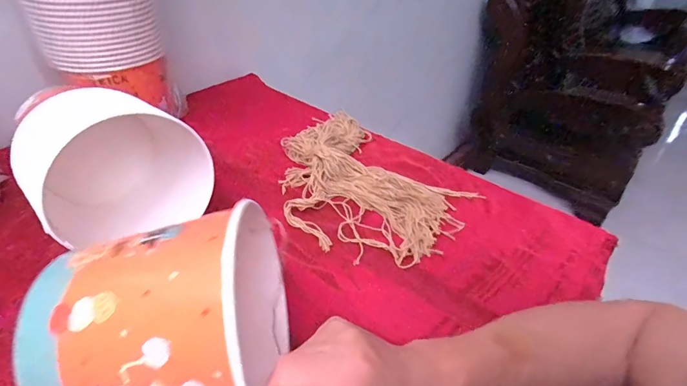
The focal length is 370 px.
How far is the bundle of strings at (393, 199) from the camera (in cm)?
54.5
